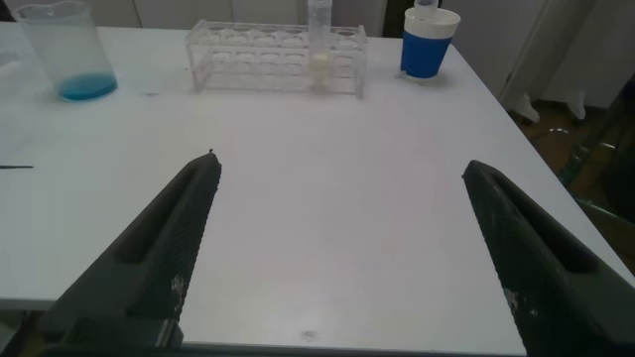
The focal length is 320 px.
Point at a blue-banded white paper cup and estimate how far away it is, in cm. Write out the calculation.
Pixel: (429, 33)
Opposite edges: (404, 41), (447, 45)
Size in the image = sqrt((447 - 404)^2 + (45 - 41)^2) = 43 px
Real size ≈ 6.1 cm
Distance = focal length * real size / size in the image = 320 * 6.1 / 43 = 45.4 cm
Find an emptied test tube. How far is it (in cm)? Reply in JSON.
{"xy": [316, 54], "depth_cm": 43.6}
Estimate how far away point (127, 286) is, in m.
0.068
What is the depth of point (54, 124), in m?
0.391
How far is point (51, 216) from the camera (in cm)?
28.6
